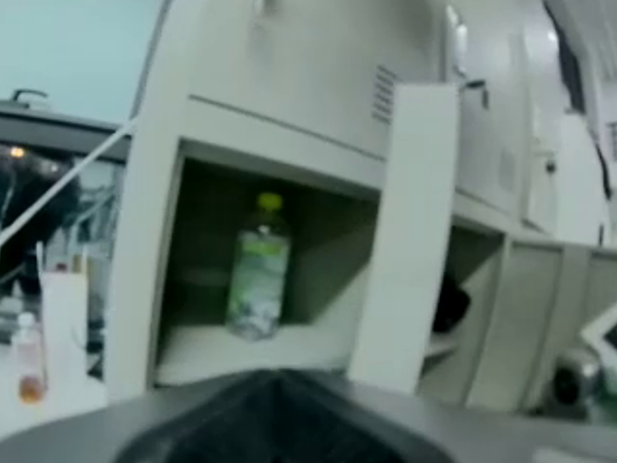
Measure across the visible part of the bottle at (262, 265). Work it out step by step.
Actual size ~ 6.8 cm
Edge pixels: (234, 261), (288, 269)
Size in pixels = sqrt((288 - 234)**2 + (269 - 261)**2) = 55 px
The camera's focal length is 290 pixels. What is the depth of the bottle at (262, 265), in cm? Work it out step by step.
Depth = focal length * actual size / size in pixels = 290 * 6.8 / 55 = 35.9 cm
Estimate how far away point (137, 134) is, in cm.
18.2
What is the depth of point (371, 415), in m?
0.069
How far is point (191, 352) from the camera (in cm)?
28.8
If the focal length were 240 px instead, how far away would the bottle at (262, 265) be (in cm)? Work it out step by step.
Depth = focal length * actual size / size in pixels = 240 * 6.8 / 55 = 29.7 cm
